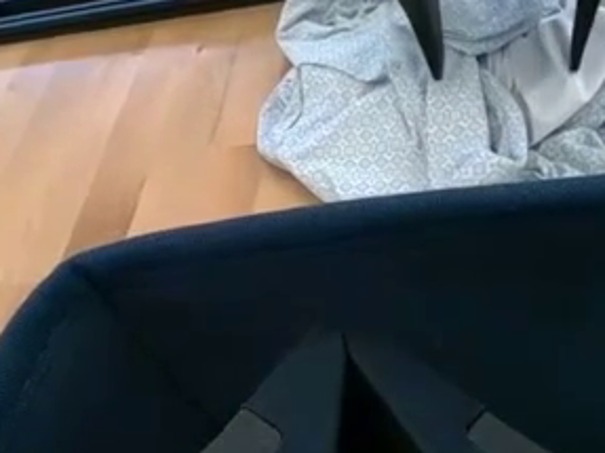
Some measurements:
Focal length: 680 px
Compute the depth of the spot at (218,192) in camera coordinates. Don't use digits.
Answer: Fifty-two centimetres
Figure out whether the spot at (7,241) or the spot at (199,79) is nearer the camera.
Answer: The spot at (7,241)
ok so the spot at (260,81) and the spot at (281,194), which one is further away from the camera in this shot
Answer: The spot at (260,81)
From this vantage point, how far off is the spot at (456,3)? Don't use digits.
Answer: Forty-six centimetres
